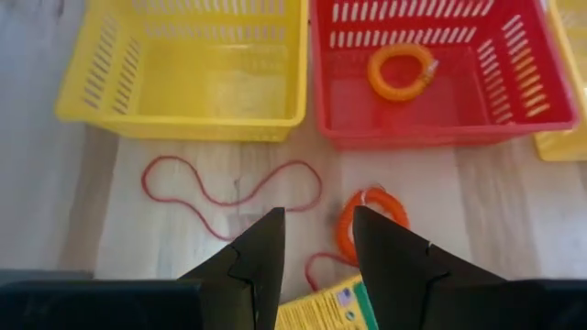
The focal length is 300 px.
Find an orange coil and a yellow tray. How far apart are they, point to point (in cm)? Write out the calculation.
Orange coil: pixel (402, 49), depth ≈ 23.9 cm
Yellow tray: pixel (186, 72), depth ≈ 24.9 cm
Offset across the image ≈ 17.9 cm
Depth offset = 24.9 - 23.9 = 1.0 cm
Straight-line distance = sqrt(offset across the image^2 + depth offset^2) = sqrt(17.9^2 + 1.0^2) = 17.9 cm
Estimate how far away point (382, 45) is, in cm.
24.6
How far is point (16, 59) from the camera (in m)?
0.260
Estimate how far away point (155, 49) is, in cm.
25.3
